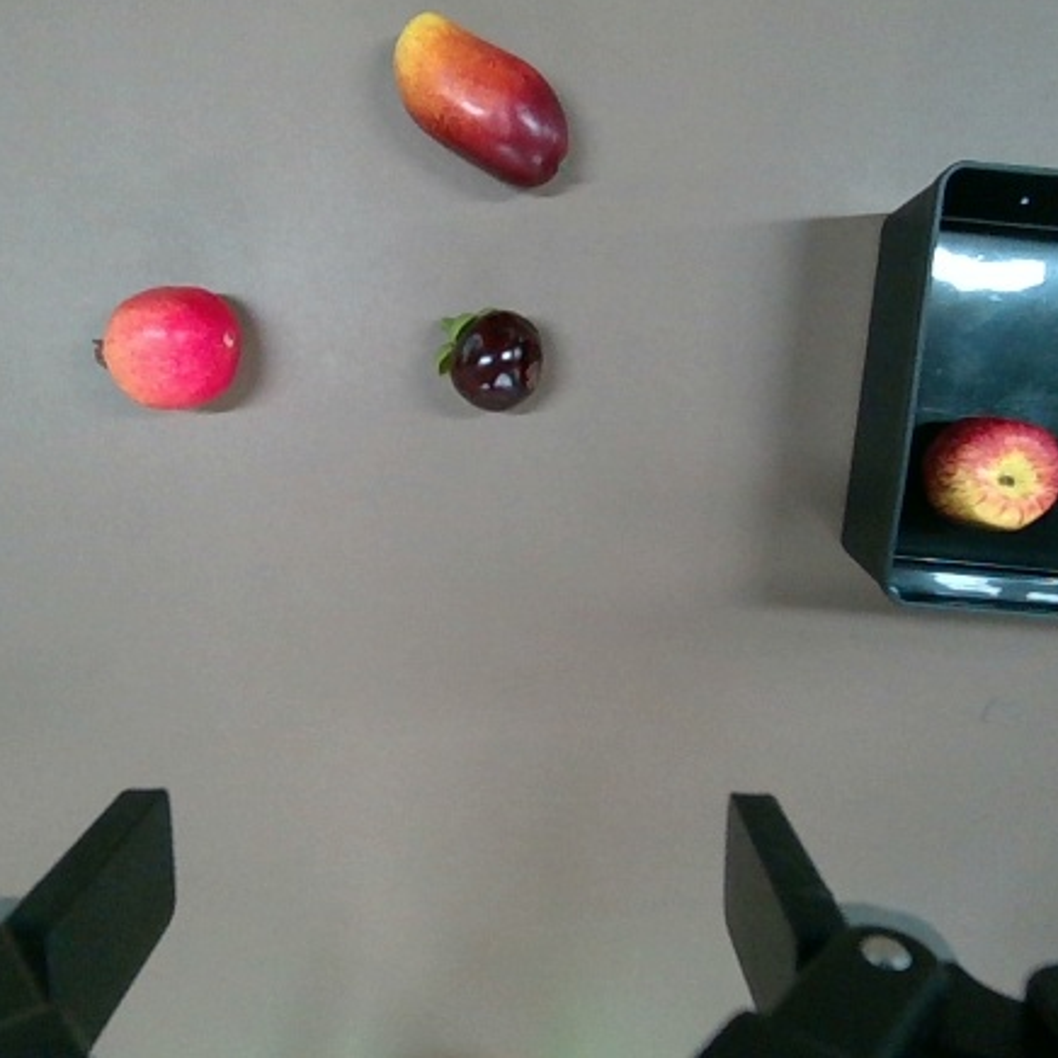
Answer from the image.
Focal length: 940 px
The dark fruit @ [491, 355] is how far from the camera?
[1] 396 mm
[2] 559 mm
2
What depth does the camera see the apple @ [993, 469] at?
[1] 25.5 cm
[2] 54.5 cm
2
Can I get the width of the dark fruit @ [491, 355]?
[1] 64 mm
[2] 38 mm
1
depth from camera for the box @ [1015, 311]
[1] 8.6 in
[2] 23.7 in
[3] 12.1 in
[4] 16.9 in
2
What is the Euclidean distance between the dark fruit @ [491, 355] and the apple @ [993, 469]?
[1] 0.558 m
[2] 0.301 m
2
